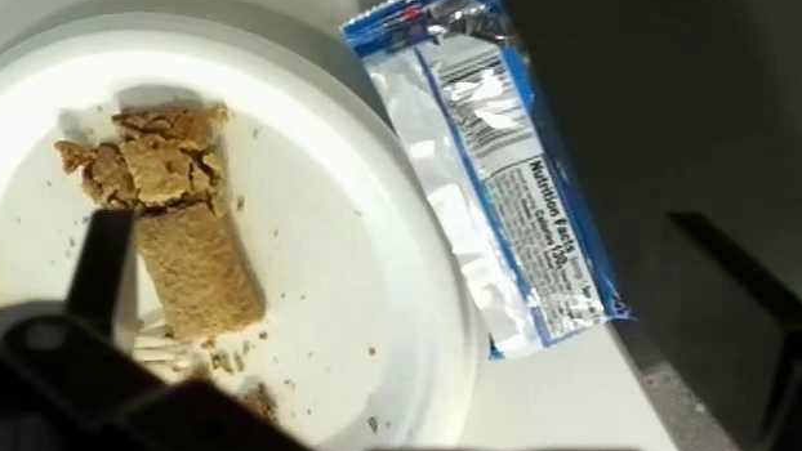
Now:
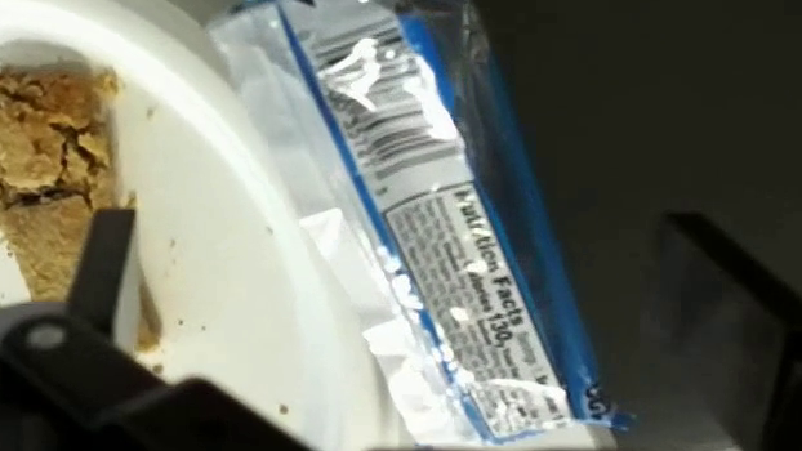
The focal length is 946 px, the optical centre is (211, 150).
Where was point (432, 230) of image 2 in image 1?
[513, 191]
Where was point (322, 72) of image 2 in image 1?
[446, 88]
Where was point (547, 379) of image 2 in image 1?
[589, 288]
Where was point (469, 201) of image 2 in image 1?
[539, 168]
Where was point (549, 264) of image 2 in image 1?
[581, 212]
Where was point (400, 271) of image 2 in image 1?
[492, 222]
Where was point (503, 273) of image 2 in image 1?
[561, 216]
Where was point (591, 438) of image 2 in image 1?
[609, 336]
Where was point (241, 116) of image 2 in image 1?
[350, 127]
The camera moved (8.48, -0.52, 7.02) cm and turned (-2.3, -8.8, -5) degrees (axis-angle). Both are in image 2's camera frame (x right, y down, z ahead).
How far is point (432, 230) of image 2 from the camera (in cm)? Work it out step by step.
Match in image 1: (513, 191)
Lens distortion: small
Without the rotation = (513, 191) rotated by (2.3, 8.8, 5) degrees = (678, 189)
Parallax in x = 678 - 432 = 246 px
Pixels from centre = 678 - 211 = 467 px
Depth = (focal length × move right - pixels from centre × move ahead) / parallax = (946 × 8.48 - 467 × 7.02) / 246 = (8022.08 - 3278.34) / 246 = 4743.74 / 246 = 19.3 cm
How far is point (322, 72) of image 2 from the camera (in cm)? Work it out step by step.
Match in image 1: (446, 88)
Lens distortion: small
Without the rotation = (446, 88) rotated by (2.3, 8.8, 5) degrees = (615, 74)
Parallax in x = 615 - 322 = 293 px
Pixels from centre = 615 - 211 = 404 px
Depth = (focal length × move right - pixels from centre × move ahead) / parallax = (946 × 8.48 - 404 × 7.02) / 293 = (8022.08 - 2836.08) / 293 = 5186 / 293 = 17.7 cm
